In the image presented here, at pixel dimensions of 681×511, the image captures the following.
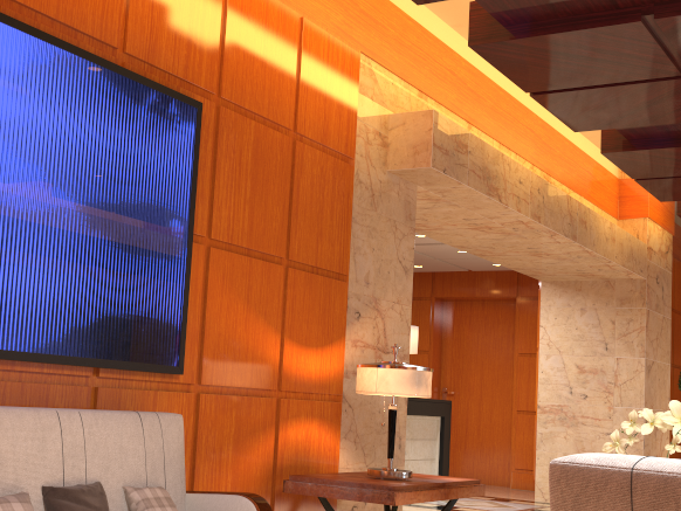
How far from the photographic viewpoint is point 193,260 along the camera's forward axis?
5.51 meters

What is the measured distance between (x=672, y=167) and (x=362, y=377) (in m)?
4.54

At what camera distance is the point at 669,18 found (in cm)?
594

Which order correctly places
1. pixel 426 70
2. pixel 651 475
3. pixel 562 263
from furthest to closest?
1. pixel 562 263
2. pixel 426 70
3. pixel 651 475

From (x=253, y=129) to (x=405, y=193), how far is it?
82.6 inches

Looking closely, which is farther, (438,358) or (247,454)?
(438,358)

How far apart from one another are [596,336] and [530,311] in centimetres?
191

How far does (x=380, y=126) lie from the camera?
754cm

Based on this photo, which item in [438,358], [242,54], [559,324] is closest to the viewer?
[242,54]

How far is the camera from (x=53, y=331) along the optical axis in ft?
14.9

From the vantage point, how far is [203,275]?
220 inches

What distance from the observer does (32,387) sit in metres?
4.49

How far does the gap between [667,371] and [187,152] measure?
32.0 ft

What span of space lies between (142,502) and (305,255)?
2397 millimetres

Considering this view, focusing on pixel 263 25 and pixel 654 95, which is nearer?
pixel 263 25

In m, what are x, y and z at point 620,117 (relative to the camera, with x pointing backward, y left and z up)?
(-7.91, -2.09, 1.03)

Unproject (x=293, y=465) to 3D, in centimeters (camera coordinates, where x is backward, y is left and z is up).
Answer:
(-632, 29, -129)

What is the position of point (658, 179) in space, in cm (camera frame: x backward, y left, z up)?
(-986, -295, 71)

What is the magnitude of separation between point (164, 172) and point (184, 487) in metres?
1.57

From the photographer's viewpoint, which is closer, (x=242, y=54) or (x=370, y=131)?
(x=242, y=54)

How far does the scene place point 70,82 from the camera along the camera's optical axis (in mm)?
4675

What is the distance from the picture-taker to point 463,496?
637 cm

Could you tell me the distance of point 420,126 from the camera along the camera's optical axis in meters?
7.52
